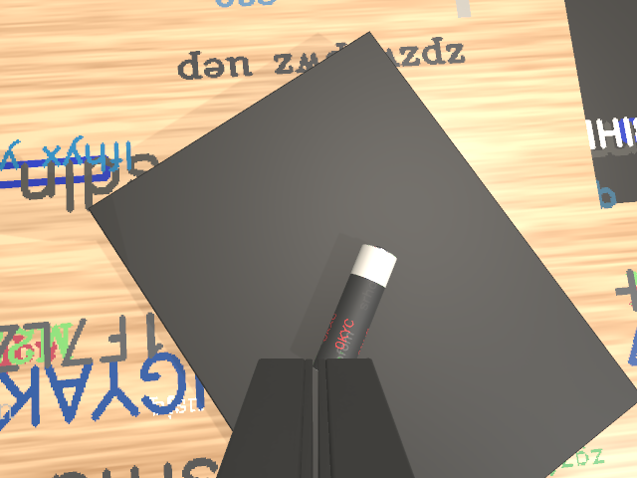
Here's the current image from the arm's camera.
Q1. Report the depth value at the battery seen at (357,304). Measure in cm. A rough figure will do. Digits only.
A1. 16

Q2. How far apart are the surface at (525,19) and the box seen at (293,242) in real space, point to point? Measure in cm. A rough figure will do. Digits only.
A2. 17

Q3. Which is the more faraway one, the surface at (525,19) or the box seen at (293,242)?
A3. surface at (525,19)

Q4. Of the surface at (452,98) and the surface at (416,203), which lies nearer to the camera?
A4. surface at (416,203)

Q5. How far from the camera would you say the surface at (87,45) is? Measure in cm. A rough figure will do. Digits only.
A5. 21

Q6. Less than 30 cm between the lens and the surface at (191,413)? True or false?
A6. True

